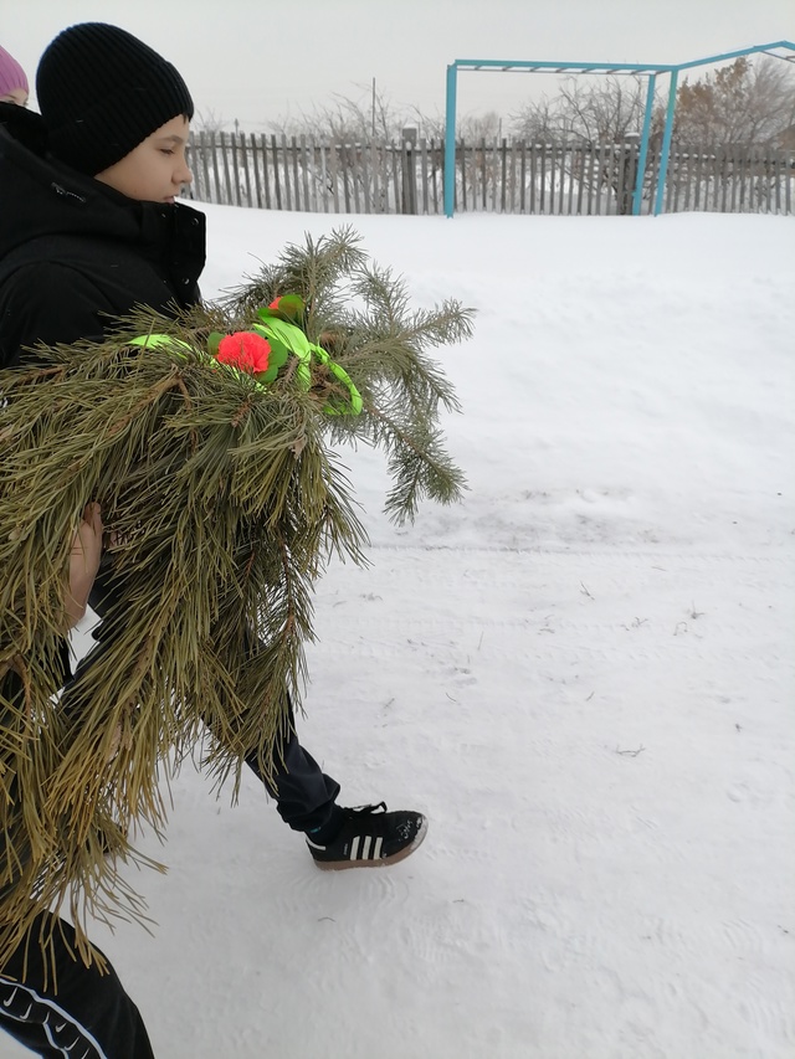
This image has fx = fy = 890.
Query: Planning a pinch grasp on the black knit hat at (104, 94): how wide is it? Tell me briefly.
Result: Approximately 0.21 metres.
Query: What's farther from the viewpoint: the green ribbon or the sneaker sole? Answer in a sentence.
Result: That would be the sneaker sole.
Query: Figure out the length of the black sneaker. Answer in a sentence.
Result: My estimate is 0.24 metres.
